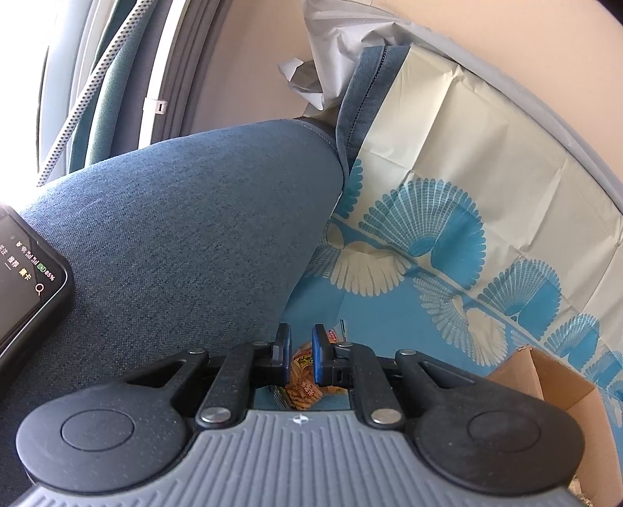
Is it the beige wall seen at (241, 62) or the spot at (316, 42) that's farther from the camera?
the beige wall seen at (241, 62)
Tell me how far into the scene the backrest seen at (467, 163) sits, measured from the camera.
0.447 m
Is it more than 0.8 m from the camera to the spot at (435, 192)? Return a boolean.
false
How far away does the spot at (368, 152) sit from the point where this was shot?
0.477 m
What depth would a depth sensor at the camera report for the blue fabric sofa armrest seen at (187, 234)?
0.146 m
